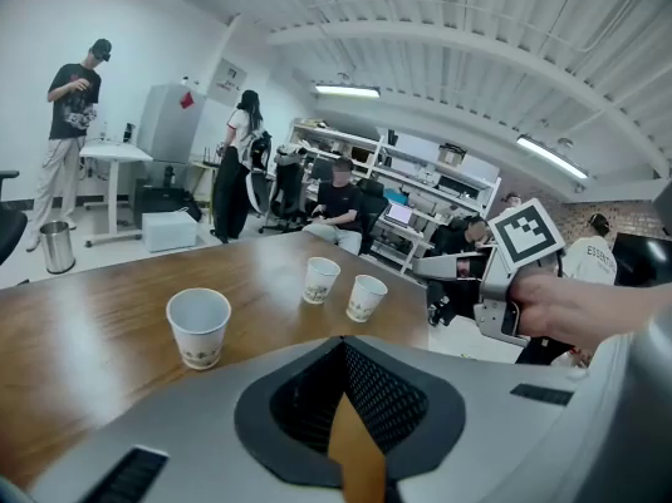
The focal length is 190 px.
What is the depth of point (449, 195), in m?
2.57
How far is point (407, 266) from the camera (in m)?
2.72
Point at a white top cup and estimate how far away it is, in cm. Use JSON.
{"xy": [369, 291], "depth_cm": 37.6}
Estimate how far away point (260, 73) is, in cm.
221.9
